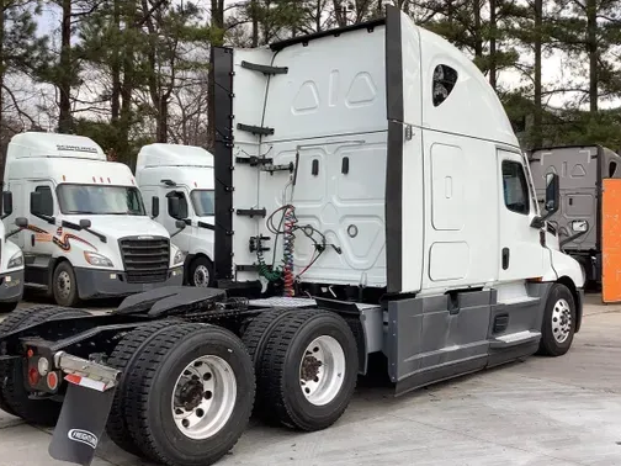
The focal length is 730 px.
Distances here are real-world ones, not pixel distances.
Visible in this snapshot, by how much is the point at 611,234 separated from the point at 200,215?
8.19 m

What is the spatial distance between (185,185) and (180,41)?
262 inches

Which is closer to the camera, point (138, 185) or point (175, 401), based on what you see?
point (175, 401)

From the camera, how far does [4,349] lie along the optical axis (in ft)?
16.9

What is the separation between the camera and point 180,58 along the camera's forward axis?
69.0ft

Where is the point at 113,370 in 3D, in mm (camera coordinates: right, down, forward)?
(-1148, 803, 4325)

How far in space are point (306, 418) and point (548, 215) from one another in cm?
376

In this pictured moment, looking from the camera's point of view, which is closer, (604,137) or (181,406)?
(181,406)

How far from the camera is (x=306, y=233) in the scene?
6.85m

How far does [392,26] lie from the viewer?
5.71 meters

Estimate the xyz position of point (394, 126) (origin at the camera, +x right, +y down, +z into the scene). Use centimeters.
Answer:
(65, -82, 566)

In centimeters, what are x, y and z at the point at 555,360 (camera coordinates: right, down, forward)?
(278, 145, 829)

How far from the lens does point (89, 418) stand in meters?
4.32

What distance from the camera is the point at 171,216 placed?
15.9 m

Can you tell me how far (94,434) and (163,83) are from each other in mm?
18277

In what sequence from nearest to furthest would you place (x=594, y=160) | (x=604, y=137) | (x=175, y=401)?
(x=175, y=401), (x=594, y=160), (x=604, y=137)

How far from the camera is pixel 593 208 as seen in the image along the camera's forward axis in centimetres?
1502

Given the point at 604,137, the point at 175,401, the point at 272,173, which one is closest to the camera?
the point at 175,401

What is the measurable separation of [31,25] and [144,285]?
8.77 m

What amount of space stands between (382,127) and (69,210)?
28.8 feet

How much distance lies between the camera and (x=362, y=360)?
5.96m

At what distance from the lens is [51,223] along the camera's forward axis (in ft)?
44.6

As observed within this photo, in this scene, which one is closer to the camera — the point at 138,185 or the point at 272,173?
the point at 272,173
